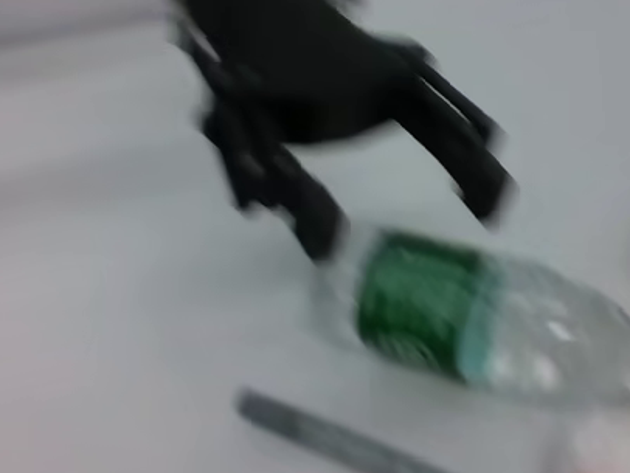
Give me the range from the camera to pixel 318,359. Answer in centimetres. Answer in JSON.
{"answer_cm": 47.2}
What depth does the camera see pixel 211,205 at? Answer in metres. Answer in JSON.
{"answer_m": 0.594}
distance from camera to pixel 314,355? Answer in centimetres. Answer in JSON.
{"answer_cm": 47.4}
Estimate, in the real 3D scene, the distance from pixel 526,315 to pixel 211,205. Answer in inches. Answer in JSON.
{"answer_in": 9.7}
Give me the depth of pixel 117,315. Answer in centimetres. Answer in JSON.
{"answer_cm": 51.7}
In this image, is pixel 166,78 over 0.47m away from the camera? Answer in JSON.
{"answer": true}
